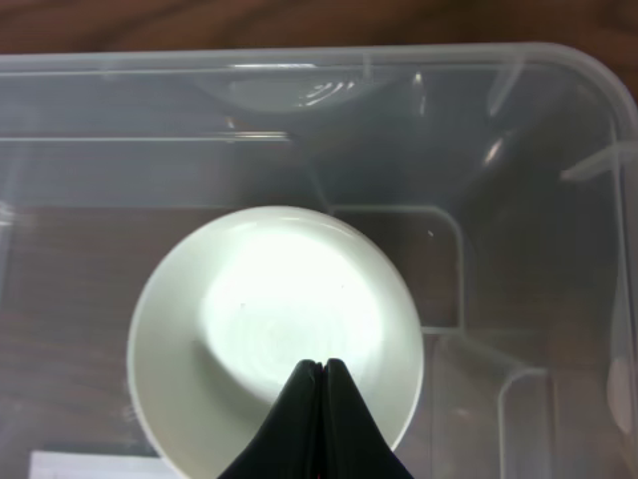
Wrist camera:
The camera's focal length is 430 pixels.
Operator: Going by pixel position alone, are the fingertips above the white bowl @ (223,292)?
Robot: No.
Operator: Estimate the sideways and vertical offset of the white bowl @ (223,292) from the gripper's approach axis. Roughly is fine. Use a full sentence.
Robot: To line the gripper up with the white bowl @ (223,292) in its own frame, it should move 4 cm left and 4 cm down.
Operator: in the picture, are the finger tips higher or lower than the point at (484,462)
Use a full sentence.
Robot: In the picture, the finger tips appear higher than the point at (484,462).
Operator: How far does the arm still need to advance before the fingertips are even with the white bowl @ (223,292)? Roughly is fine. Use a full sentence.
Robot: Along the tool axis, the white bowl @ (223,292) sits beyond the tool tip by 10 cm.
